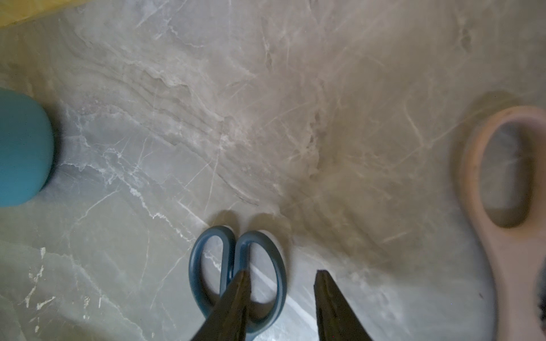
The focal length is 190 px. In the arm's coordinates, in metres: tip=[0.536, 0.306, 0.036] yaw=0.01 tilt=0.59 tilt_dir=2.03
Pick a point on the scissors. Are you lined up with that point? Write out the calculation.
Scissors: pixel (236, 252)
Spot straight below the gripper: (292, 260)
Error right in the image ≈ -0.036 m
Error up in the image ≈ 0.002 m
Image right, in the arm's axes = (cos(yaw), sin(yaw)) = (cos(0.01), sin(0.01)) = (1.000, 0.010)
Image up, in the arm's axes = (-sin(yaw), cos(yaw)) = (-0.010, 1.000)
Move = error right * image right + error up * image up = -0.036 * (1.000, 0.010) + 0.002 * (-0.010, 1.000) = (-0.036, 0.002) m
Goal = tip + move = (0.536, 0.306) + (-0.036, 0.002) = (0.500, 0.308) m
Distance to move = sqrt((-0.036)^2 + 0.002^2) = 0.036 m
Lined up (within 0.02 m)? 0.036 >= 0.02, so no
